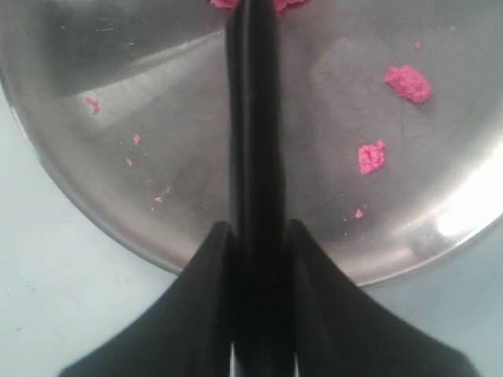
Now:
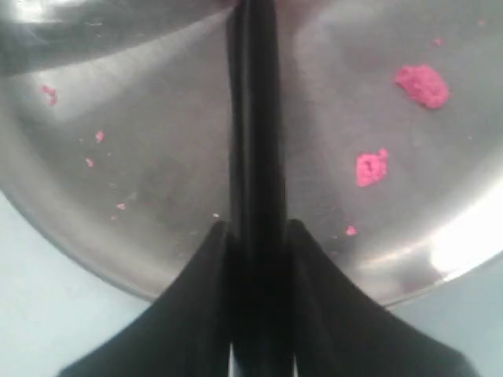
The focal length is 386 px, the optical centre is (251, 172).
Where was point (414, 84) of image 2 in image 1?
[400, 82]
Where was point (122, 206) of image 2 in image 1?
[160, 199]
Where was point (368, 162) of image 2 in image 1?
[368, 152]
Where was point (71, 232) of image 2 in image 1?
[116, 221]
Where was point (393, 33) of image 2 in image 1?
[383, 40]
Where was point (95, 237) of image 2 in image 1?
[136, 225]
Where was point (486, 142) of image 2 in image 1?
[468, 130]
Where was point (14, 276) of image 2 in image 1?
[67, 262]
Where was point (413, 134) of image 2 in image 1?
[404, 126]
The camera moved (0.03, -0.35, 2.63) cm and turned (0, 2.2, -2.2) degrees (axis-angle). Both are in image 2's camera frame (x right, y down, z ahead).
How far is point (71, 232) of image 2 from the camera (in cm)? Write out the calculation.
In image 1: (116, 221)
Lens distortion: small
Without the rotation = (116, 221) rotated by (0, -2.2, 2.2) degrees = (97, 216)
Shift in x = 97 - 71 = 26 px
Pixels from centre = 97 - 251 = -154 px
Depth = (focal length * move right - pixels from centre * move ahead) / shift = (386 * 0.03 - (-154) * 2.63) / 26 = (11.58 - (-405.02)) / 26 = 416.6 / 26 = 16.0 cm
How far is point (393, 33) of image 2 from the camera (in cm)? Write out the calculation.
In image 1: (383, 40)
Lens distortion: small
Without the rotation = (383, 40) rotated by (0, -2.2, 2.2) degrees = (372, 46)
Shift in x = 372 - 393 = -21 px
Pixels from centre = 372 - 251 = 121 px
Depth = (focal length * move right - pixels from centre * move ahead) / shift = (386 * 0.03 - 121 * 2.63) / (-21) = (11.58 - 318.23) / (-21) = -306.65 / (-21) = 14.6 cm
